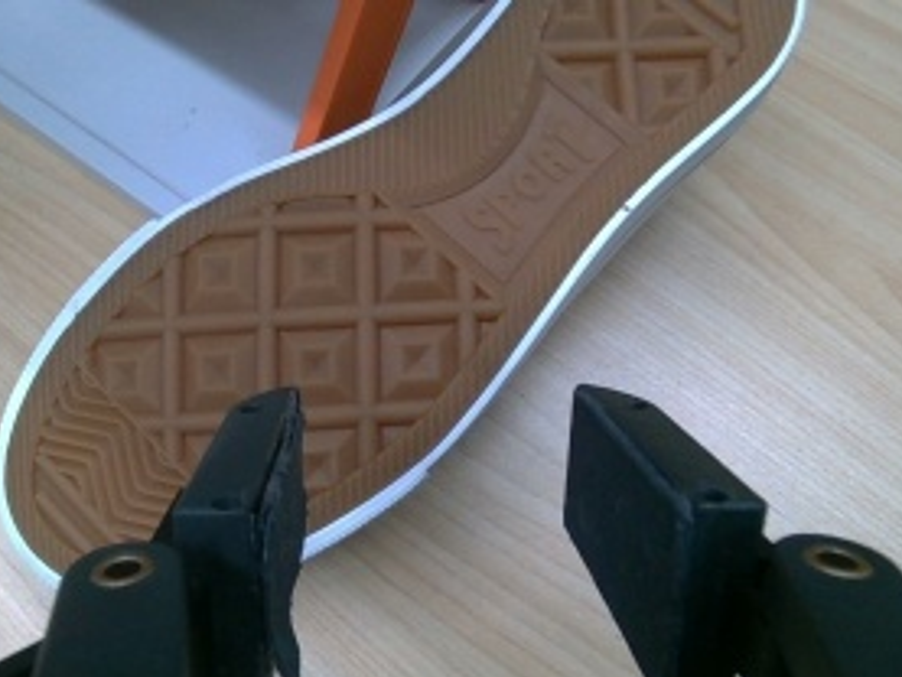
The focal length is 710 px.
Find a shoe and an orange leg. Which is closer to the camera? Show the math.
Shoe: at (369, 275), depth: about 17.3 cm
Orange leg: at (369, 66), depth: about 21.4 cm
Depths: 17.3 < 21.4
Closer: shoe
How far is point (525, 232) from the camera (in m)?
0.17
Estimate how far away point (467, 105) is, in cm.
17.8
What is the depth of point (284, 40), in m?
0.25
